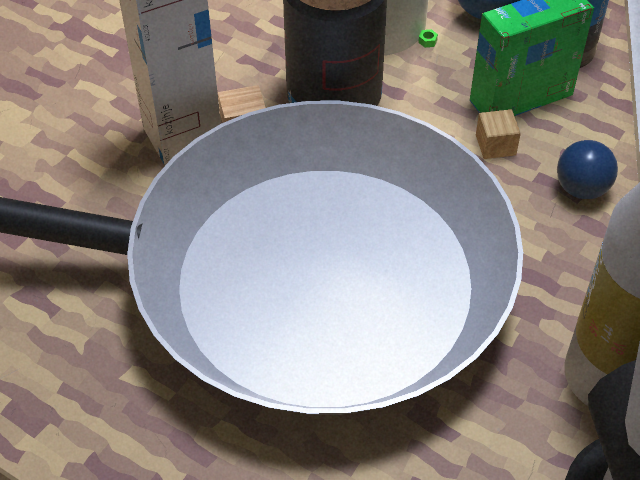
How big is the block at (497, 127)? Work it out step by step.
True span ≈ 3.2 cm
Edges: (495, 111), (501, 156)
Apparent span = √((501 − 495)² + (156 − 111)²) = 45 px
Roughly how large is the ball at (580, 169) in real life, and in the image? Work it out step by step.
True span ≈ 3.9 cm
Edges: (557, 169), (617, 169)
Apparent span = 617 − 557 = 60 px
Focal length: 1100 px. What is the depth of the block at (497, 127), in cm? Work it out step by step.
Depth = focal length × true span / apparent span = 1100 × 3.2 / 45 = 78.2 cm
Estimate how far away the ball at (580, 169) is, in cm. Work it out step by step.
Depth = focal length × true span / apparent span = 1100 × 3.9 / 60 = 71.5 cm
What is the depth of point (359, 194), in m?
0.749
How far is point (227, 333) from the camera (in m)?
0.680
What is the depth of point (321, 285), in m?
0.702
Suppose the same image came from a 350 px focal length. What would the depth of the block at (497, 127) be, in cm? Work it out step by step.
Depth = focal length × true span / apparent span = 350 × 3.2 / 45 = 24.9 cm
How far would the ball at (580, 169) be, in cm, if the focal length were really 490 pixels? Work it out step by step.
Depth = focal length × true span / apparent span = 490 × 3.9 / 60 = 31.9 cm
